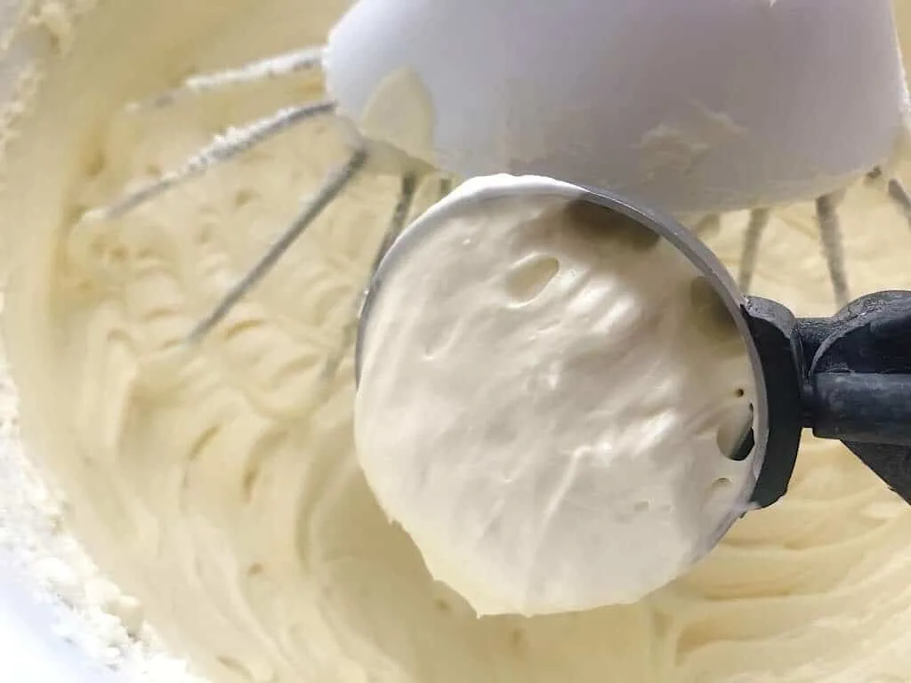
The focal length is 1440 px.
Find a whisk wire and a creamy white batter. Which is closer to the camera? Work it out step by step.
Whisk wire: at (214, 155), depth ~ 24.4 cm
Creamy white batter: at (552, 403), depth ~ 19.6 cm
Comparison: 19.6 < 24.4
Closer to the camera: creamy white batter
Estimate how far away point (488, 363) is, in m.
0.198
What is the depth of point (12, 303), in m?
0.260
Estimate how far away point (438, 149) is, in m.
0.213
